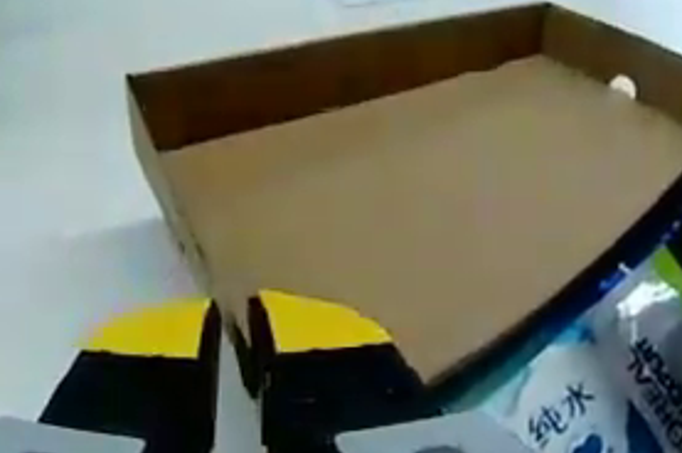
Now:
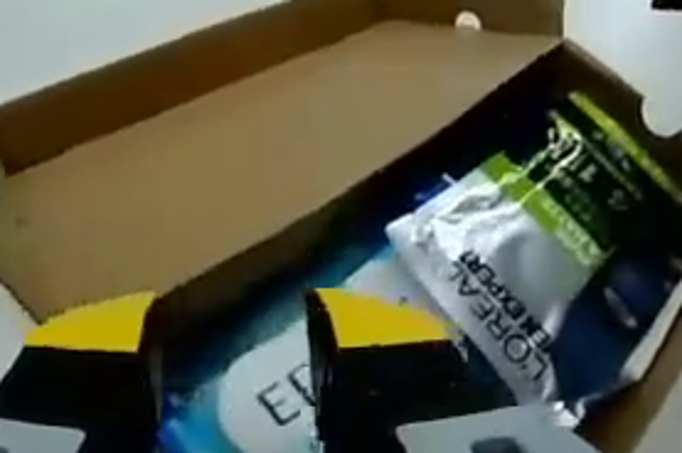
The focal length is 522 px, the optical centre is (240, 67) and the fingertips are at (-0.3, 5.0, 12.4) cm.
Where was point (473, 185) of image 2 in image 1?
[644, 277]
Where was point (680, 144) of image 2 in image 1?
out of view
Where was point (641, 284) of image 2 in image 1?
out of view
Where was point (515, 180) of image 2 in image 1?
[676, 273]
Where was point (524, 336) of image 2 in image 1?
out of view
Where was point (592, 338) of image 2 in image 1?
out of view
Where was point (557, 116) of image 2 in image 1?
out of view
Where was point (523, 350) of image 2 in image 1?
[680, 435]
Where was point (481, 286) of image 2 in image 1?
[652, 374]
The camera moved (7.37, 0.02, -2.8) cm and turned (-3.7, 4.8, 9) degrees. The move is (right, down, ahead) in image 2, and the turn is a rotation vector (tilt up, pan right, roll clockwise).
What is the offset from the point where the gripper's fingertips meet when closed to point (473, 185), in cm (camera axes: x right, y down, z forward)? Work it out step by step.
In image 1: (644, 277)
Lens distortion: too large to triangulate
Depth by eye: about 21.6 cm
Right of the camera: about 10.6 cm
Down from the camera: about 5.4 cm
From the fingertips = (right, down, depth) - fingertips = (10.6, 5.4, 21.6) - (-0.3, 5.0, 12.4) = (10.9, 0.4, 9.2) cm
Would the fingertips close on that exact spot? no
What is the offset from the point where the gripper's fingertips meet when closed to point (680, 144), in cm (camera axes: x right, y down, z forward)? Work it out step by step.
In image 1: out of view, so can't triangulate
Depth by eye: about 20.3 cm
Right of the camera: about 23.6 cm
Down from the camera: about 4.1 cm
From the fingertips = (right, down, depth) - fingertips = (23.6, 4.1, 20.3) - (-0.3, 5.0, 12.4) = (23.9, -0.9, 7.9) cm
Would the fingertips close on that exact spot? no
